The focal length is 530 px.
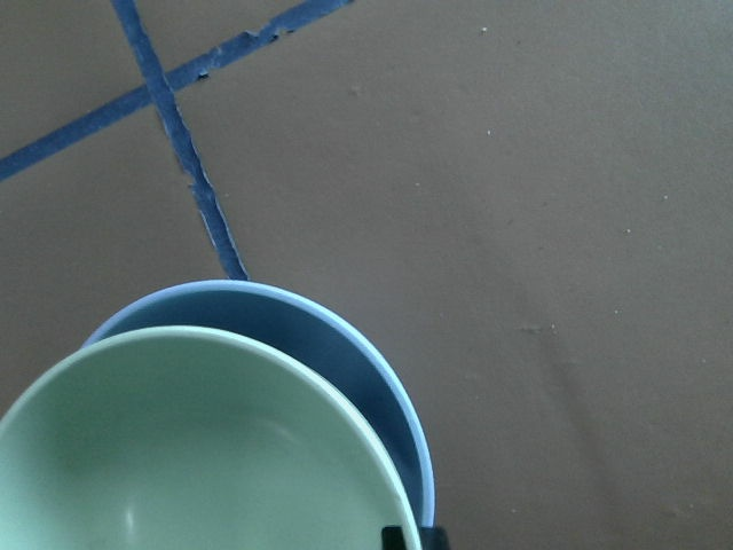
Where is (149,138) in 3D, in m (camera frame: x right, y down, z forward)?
(-0.112, -0.070, 0.273)

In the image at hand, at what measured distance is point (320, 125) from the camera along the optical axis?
0.849ft

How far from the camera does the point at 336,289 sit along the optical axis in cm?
25.7

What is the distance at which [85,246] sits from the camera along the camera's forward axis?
27.8cm

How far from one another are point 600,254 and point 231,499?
18.9 cm

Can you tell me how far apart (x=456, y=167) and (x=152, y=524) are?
0.195 meters

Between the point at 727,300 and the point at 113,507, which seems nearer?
the point at 113,507

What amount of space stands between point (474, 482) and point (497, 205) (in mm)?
131

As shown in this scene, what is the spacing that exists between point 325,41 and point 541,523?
25.0 cm

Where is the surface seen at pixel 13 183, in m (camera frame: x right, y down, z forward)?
(-0.191, -0.048, 0.284)

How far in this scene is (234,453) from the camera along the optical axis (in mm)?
196

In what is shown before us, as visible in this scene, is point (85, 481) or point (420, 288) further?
point (420, 288)

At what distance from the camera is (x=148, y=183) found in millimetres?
273

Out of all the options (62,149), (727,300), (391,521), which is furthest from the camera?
(62,149)

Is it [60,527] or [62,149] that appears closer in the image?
[60,527]

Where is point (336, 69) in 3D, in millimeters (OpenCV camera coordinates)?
(-15, -99, 258)

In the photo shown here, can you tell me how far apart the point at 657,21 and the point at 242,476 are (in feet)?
0.876

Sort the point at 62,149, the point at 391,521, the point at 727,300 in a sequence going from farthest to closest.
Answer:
the point at 62,149, the point at 727,300, the point at 391,521

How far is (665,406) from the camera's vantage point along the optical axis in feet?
0.783

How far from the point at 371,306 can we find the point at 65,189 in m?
0.174

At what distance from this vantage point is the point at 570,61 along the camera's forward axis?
24.6 cm

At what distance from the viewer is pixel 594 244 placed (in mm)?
244

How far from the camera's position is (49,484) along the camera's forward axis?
7.28 inches
